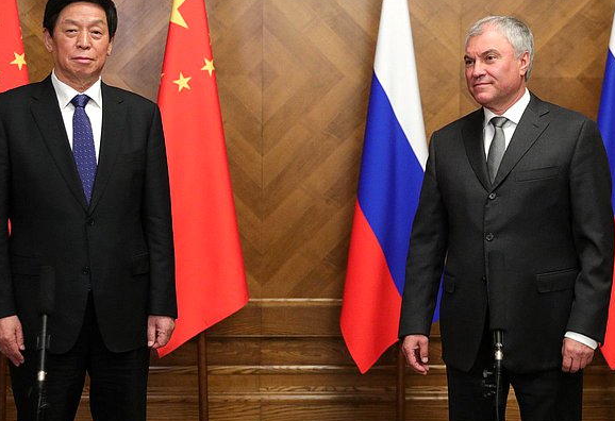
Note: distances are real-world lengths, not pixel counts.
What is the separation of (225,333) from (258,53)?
4.18 ft

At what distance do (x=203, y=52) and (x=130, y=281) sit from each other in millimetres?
1472

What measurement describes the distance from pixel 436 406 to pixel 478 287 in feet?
6.16

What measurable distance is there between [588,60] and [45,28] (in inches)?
102

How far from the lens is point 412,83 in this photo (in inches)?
156

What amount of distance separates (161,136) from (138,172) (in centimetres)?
15

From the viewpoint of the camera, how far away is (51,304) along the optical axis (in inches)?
84.5

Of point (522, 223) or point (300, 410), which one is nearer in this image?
point (522, 223)

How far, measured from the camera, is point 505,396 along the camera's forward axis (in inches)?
104

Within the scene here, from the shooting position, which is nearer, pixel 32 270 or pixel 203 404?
pixel 32 270

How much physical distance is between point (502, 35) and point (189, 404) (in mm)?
2449

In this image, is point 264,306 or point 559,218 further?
point 264,306

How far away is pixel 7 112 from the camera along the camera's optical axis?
2672mm

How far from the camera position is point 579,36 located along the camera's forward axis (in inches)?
173

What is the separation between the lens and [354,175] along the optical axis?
4417mm

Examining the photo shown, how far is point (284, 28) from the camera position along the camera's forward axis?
4.37m

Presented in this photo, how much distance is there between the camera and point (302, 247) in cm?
444

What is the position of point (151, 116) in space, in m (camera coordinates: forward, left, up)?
(2.82, 0.45, 0.27)

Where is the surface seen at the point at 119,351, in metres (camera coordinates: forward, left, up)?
(2.69, 0.51, -0.39)

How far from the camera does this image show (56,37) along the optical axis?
2.72 m

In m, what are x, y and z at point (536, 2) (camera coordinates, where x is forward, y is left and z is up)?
(4.37, -1.04, 0.94)
